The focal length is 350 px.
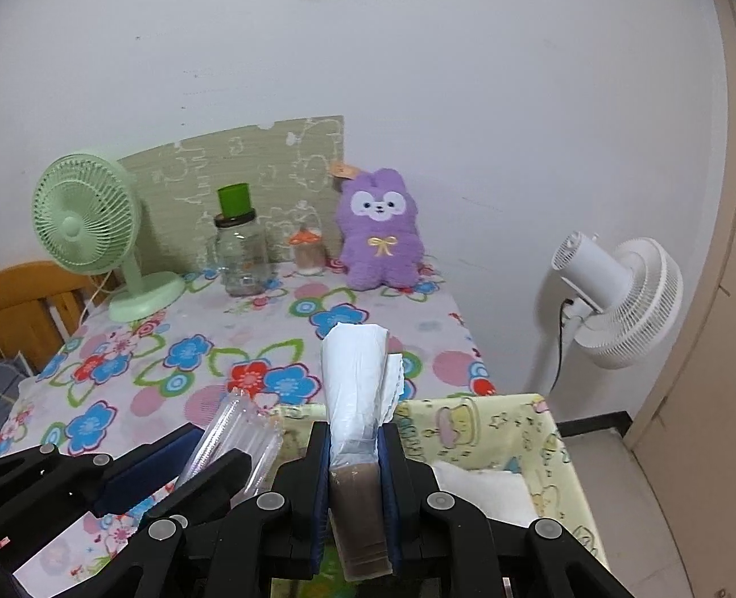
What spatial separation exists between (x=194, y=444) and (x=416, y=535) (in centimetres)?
10.0

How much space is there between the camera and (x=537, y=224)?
2.246 ft

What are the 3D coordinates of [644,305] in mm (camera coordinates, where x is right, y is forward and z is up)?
(483, 472, 8)

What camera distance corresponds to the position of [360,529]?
0.300 ft

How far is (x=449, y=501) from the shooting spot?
7.3 cm

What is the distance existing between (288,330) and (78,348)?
0.400m

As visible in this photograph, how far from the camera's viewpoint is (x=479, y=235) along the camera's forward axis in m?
0.696

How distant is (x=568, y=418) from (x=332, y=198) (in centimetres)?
103.9

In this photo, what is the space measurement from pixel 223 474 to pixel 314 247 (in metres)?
0.522

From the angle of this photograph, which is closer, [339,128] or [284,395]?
[284,395]

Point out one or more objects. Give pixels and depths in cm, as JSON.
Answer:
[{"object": "white soft pack", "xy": [356, 377], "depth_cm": 12.4}, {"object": "small orange-lidded jar", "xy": [308, 252], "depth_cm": 60.6}, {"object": "white fan", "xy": [618, 303], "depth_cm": 54.2}, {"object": "flowered table", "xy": [220, 354], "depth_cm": 43.5}, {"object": "yellow cartoon-print fabric box", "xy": [555, 440], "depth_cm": 18.9}, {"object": "green fan", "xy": [89, 229], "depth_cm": 39.9}]

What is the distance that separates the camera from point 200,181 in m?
0.604

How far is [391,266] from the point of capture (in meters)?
0.555

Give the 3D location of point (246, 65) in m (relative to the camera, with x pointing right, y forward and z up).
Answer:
(-0.209, 0.506, 0.433)

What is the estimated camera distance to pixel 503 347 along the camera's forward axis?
33.01 inches

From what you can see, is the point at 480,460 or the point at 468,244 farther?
the point at 468,244

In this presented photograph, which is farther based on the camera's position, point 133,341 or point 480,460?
point 133,341

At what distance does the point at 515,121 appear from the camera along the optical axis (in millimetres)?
581
